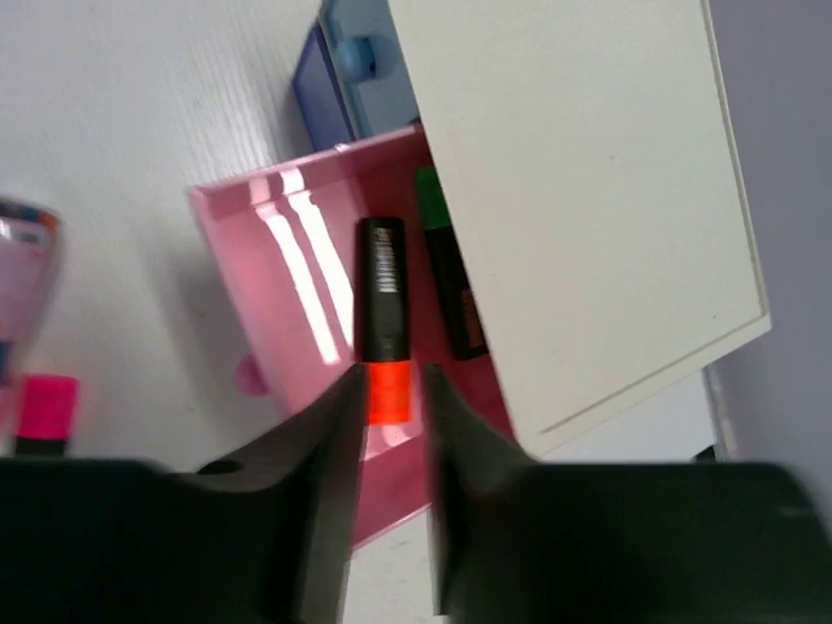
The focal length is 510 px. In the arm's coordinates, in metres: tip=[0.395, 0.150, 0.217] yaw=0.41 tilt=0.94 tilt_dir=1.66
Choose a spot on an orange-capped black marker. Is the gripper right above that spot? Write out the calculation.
Orange-capped black marker: at (382, 265)
Spot straight below the gripper: (310, 349)
Offset right in the picture ≈ 0.033 m
Offset up in the picture ≈ 0.043 m
Picture right, in the arm's axes = (cos(yaw), sin(yaw)) = (cos(0.41), sin(0.41)) = (0.917, 0.399)
Picture up, in the arm's axes = (-sin(yaw), cos(yaw)) = (-0.399, 0.917)
Move = offset right × picture right + offset up × picture up = 0.033 × (0.917, 0.399) + 0.043 × (-0.399, 0.917) = (0.013, 0.053) m
Target = tip + move = (0.395, 0.150) + (0.013, 0.053) = (0.408, 0.203) m
Length of the move = √(0.013² + 0.053²) = 0.055 m
Lined up (within 0.02 m)? 0.055 ≥ 0.02, so no
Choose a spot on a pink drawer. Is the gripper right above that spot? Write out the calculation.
Pink drawer: at (278, 224)
Spot straight below the gripper: (310, 349)
Offset right in the picture ≈ -0.016 m
Offset up in the picture ≈ 0.063 m
Picture right, in the arm's axes = (cos(yaw), sin(yaw)) = (cos(0.41), sin(0.41)) = (0.917, 0.399)
Picture up, in the arm's axes = (-sin(yaw), cos(yaw)) = (-0.399, 0.917)
Move = offset right × picture right + offset up × picture up = -0.016 × (0.917, 0.399) + 0.063 × (-0.399, 0.917) = (-0.040, 0.051) m
Target = tip + move = (0.395, 0.150) + (-0.040, 0.051) = (0.355, 0.201) m
Length of the move = √((-0.040)² + 0.051²) = 0.065 m
Lined up (within 0.02 m)? 0.065 ≥ 0.02, so no
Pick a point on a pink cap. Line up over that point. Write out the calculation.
Pink cap: at (47, 397)
Spot straight below the gripper: (310, 349)
Offset right in the picture ≈ -0.129 m
Offset up in the picture ≈ -0.029 m
Picture right, in the arm's axes = (cos(yaw), sin(yaw)) = (cos(0.41), sin(0.41)) = (0.917, 0.399)
Picture up, in the arm's axes = (-sin(yaw), cos(yaw)) = (-0.399, 0.917)
Move = offset right × picture right + offset up × picture up = -0.129 × (0.917, 0.399) + (-0.029) × (-0.399, 0.917) = (-0.107, -0.078) m
Target = tip + move = (0.395, 0.150) + (-0.107, -0.078) = (0.288, 0.072) m
Length of the move = √((-0.107)² + (-0.078)²) = 0.132 m
Already lined up (within 0.02 m)? 0.132 ≥ 0.02, so no
